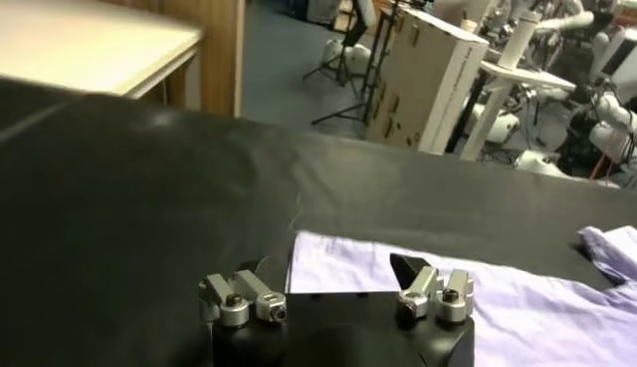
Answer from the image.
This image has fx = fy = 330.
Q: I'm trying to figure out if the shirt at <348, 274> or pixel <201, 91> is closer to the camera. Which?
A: shirt at <348, 274>
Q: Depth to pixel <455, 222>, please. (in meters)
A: 0.382
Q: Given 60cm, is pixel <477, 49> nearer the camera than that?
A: no
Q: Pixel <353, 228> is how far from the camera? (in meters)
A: 0.336
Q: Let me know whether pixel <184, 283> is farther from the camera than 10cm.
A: yes
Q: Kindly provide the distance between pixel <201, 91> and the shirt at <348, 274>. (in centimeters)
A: 90.4
